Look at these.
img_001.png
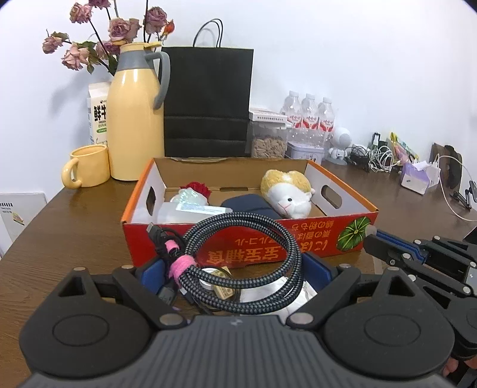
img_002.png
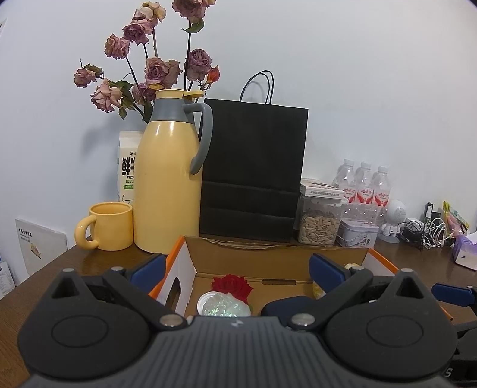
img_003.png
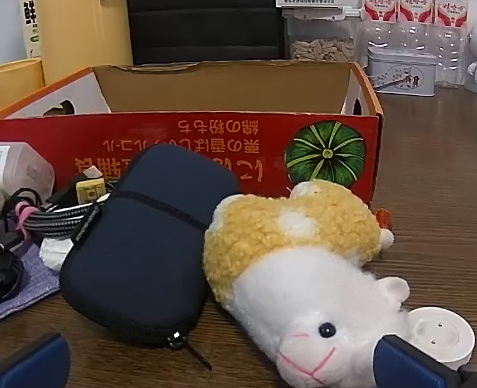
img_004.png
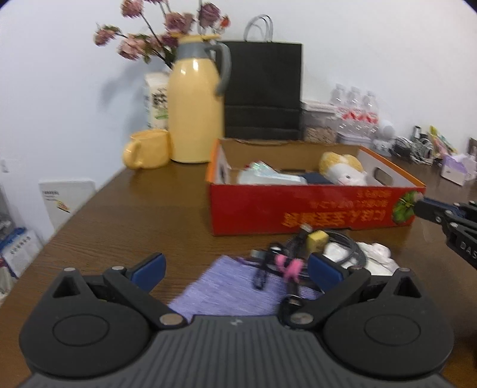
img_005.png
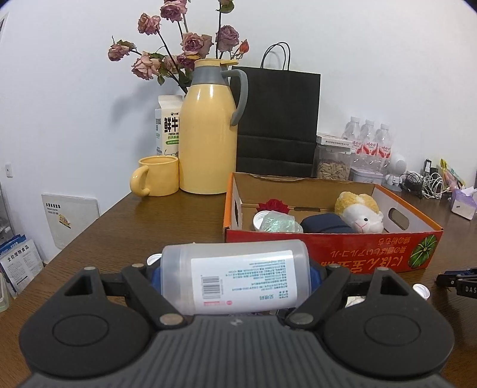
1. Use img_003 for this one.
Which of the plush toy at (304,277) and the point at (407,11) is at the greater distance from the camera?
the point at (407,11)
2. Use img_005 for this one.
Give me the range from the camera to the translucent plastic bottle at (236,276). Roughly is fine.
10 cm
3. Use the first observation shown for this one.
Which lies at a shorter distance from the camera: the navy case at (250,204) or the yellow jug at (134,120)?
the navy case
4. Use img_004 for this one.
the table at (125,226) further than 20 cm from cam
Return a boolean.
true
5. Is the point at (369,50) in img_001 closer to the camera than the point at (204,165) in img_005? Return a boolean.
false
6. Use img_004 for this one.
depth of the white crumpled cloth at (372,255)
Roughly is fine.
20 cm
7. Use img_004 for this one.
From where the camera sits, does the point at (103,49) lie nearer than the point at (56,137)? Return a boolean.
true
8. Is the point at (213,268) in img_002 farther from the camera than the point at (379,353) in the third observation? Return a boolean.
true
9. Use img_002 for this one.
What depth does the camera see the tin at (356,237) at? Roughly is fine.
51 cm
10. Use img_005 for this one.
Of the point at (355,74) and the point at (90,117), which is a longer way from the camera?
the point at (90,117)
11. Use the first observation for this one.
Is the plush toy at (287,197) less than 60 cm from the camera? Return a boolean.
true
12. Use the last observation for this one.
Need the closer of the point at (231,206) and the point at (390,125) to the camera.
the point at (231,206)
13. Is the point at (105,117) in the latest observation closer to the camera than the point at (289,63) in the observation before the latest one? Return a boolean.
false
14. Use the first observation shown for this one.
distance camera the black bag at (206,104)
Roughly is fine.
55 cm
